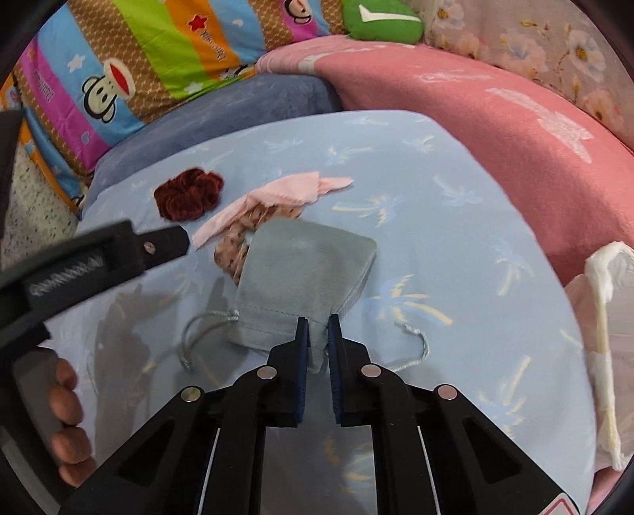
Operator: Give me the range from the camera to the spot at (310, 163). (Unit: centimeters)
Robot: Approximately 23.7 cm.
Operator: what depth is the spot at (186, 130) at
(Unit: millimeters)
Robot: Close to 435 mm.
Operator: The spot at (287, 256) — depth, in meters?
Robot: The depth is 0.147 m.
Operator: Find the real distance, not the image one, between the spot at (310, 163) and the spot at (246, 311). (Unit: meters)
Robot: My estimate is 0.168 m.
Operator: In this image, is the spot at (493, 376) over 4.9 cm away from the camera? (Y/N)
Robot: Y.
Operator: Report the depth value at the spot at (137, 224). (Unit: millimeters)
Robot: Close to 238 mm.
